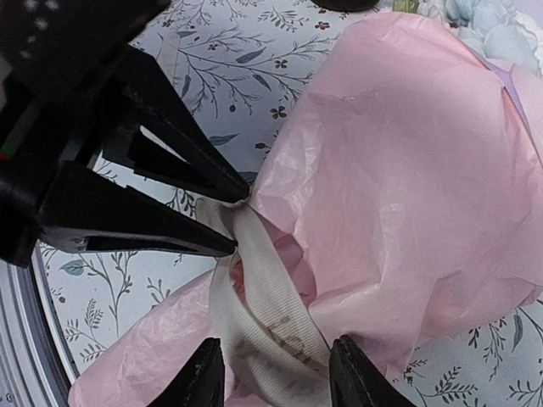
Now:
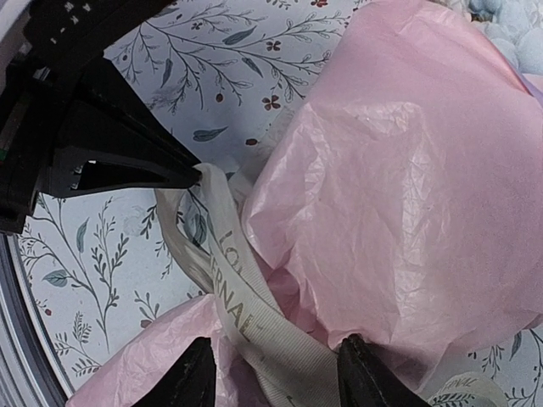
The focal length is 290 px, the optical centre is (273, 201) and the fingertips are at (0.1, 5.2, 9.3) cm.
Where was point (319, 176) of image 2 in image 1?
[316, 152]
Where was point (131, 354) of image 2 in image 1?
[141, 327]
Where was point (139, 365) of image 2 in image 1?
[146, 339]
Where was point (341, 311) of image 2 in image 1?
[334, 273]
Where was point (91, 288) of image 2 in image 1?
[106, 276]
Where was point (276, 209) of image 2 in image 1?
[282, 184]
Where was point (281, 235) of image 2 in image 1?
[287, 205]
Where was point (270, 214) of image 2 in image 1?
[277, 188]
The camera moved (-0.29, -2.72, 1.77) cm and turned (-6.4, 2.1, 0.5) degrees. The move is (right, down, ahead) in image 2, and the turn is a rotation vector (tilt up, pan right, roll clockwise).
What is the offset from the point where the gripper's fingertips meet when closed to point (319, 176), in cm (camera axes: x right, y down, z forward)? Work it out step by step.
Same point in image 1: (316, 152)
Lens distortion: small
Without the rotation = (316, 152) rotated by (6.4, -2.1, -0.5) degrees = (306, 118)
Disparity in y = 118 - 176 = -58 px
Pixels from centre = 118 - 201 = -83 px
Depth = (focal length × move down - pixels from centre × move ahead) / disparity = (290 × (-2.72) - (-83) × 1.77) / (-58) = (-788.8 - (-146.91)) / (-58) = -641.89 / (-58) = 11.1 cm
Right of the camera = (x - centre x) × depth / focal length = (319 - 273) × 11.1 / 290 = 1.8 cm
Down from the camera = (y - centre y) × depth / focal length = (176 - 201) × 11.1 / 290 = -1.0 cm
Offset = (right, down, depth) - fingertips = (1.8, -1.0, 11.1) - (0.1, 5.2, 9.3) = (1.7, -6.2, 1.8) cm
Between the fingers? no
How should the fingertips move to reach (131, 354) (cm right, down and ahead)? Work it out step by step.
Same point in image 1: (141, 327)
Lens distortion: too large to triangulate
Depth ≈ 13.2 cm
Right of the camera ≈ -7.8 cm
Down from the camera ≈ 8.5 cm
Offset = (right, down, depth) - fingertips = (-7.8, 8.5, 13.2) - (0.1, 5.2, 9.3) = (-7.9, 3.3, 3.9) cm
Between the fingers? no
